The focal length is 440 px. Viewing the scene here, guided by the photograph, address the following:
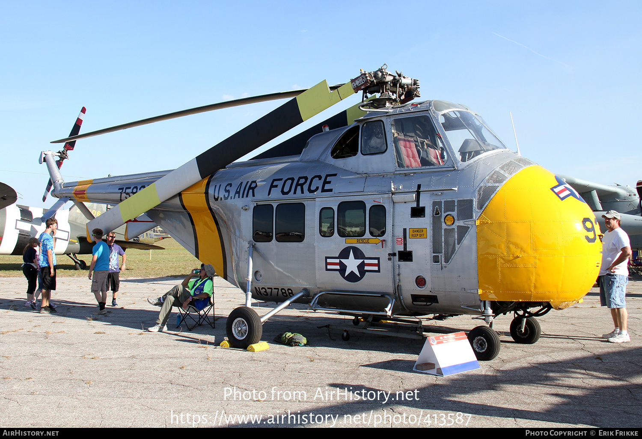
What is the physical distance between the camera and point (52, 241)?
1082 centimetres

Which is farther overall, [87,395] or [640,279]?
[640,279]

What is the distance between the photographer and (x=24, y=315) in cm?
1035

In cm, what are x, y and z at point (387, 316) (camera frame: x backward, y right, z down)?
(-690, 105, 152)

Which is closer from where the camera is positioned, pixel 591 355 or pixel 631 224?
pixel 591 355

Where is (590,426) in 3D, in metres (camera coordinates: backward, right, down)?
(-4.03, 2.47, 1.90)

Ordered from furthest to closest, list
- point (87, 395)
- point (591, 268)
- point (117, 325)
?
point (117, 325) → point (591, 268) → point (87, 395)

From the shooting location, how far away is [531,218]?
589 centimetres

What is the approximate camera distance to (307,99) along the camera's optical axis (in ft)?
24.3

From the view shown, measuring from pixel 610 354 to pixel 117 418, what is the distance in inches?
267

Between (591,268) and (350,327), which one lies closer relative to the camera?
(591,268)

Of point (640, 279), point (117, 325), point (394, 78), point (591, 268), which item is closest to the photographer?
point (591, 268)

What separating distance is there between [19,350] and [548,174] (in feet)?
28.5

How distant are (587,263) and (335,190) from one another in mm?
3748

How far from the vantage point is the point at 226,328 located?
7461mm

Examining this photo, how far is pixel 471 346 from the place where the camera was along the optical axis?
6246 mm

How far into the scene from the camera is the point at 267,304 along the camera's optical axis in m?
12.7

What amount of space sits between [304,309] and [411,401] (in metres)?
4.24

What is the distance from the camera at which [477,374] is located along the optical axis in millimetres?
5715

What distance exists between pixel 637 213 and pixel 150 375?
2204 cm

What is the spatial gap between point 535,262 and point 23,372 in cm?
699

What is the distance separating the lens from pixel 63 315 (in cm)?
1037

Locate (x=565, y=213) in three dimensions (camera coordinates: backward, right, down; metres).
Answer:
(-5.93, 3.30, -0.08)
